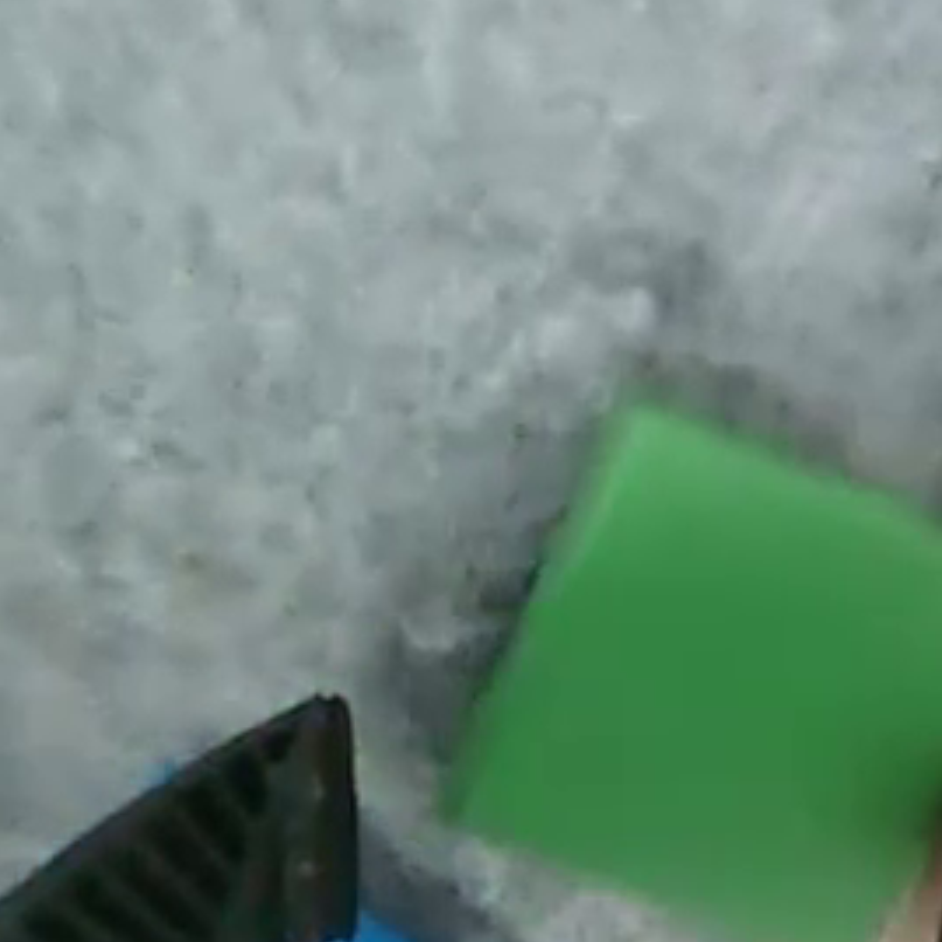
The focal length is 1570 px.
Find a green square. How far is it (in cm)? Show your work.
Location: (751, 688)
Edge pixels: (658, 899), (847, 485)
Size in the image = sqrt((847 - 658)^2 + (899 - 485)^2) = 455 px
Physical size ≈ 3.6 cm
Depth = focal length * physical size / size in the image = 1570 * 3.6 / 455 = 12.4 cm
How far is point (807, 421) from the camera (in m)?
0.123
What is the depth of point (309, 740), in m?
0.113
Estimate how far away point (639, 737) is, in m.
0.119
